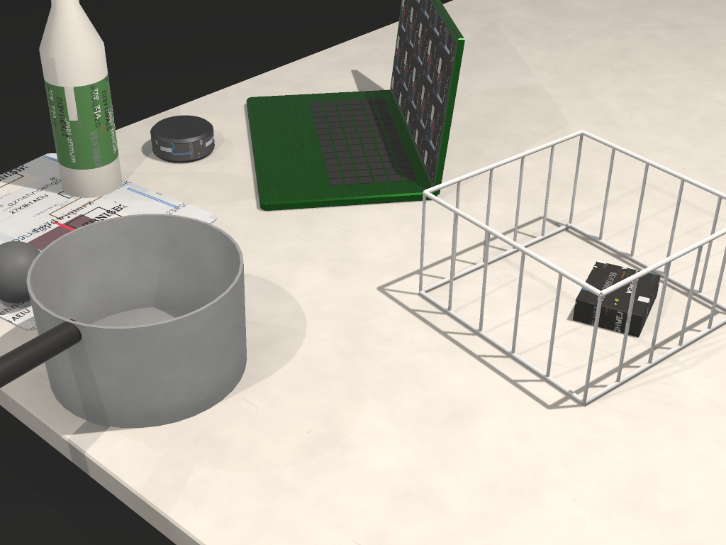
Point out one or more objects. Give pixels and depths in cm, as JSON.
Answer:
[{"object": "ball", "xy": [15, 270], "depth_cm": 109.8}, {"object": "can", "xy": [182, 138], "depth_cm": 140.8}]

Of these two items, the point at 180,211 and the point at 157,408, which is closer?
the point at 157,408

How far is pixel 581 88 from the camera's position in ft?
5.41

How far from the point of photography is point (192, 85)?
340.8 centimetres

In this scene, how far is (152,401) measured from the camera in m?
0.96

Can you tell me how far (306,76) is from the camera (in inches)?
66.28

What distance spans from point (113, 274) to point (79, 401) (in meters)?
0.17

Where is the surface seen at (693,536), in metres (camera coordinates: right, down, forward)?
(0.270, 0.216, 0.866)

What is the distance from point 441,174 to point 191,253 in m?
0.38

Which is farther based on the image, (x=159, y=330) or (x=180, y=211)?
(x=180, y=211)

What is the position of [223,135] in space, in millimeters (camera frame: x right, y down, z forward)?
(-198, -195, 1499)

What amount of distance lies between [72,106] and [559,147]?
0.65 m

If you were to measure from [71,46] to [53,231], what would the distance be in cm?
22.0

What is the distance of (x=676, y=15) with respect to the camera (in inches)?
76.32

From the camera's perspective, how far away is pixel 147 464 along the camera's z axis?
933 mm

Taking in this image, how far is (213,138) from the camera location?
144.3 cm

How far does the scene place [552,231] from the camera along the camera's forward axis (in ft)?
4.16

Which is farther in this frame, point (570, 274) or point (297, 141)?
point (297, 141)
